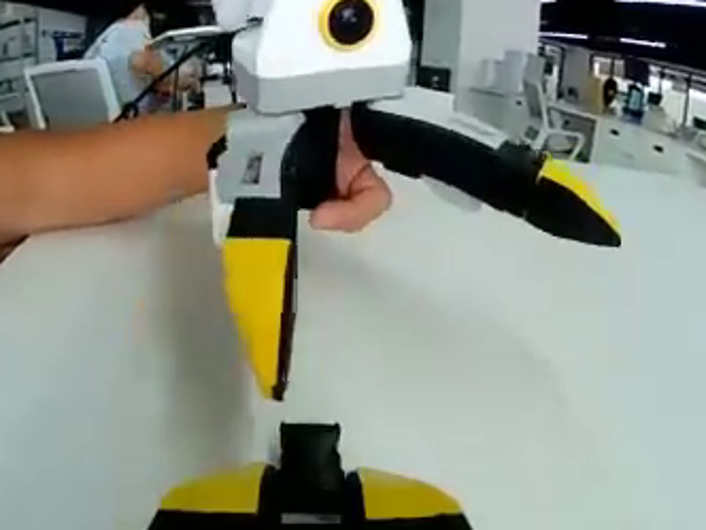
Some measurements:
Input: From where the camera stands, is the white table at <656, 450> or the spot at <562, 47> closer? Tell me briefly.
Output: The white table at <656, 450> is closer.
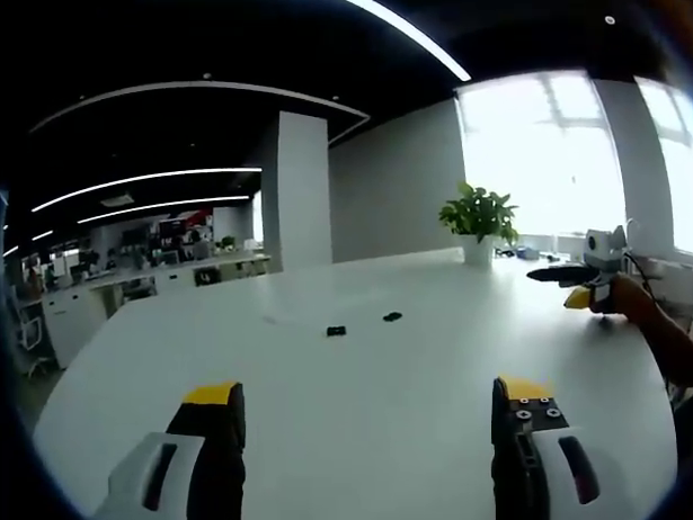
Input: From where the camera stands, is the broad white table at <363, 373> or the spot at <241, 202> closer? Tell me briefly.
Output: The broad white table at <363, 373> is closer.
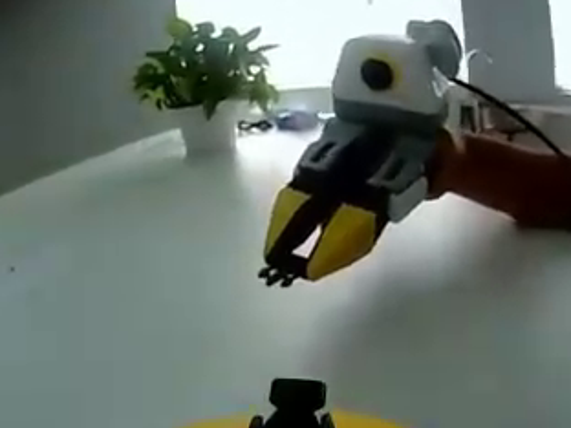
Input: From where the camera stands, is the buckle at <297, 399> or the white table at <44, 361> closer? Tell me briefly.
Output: The buckle is closer.
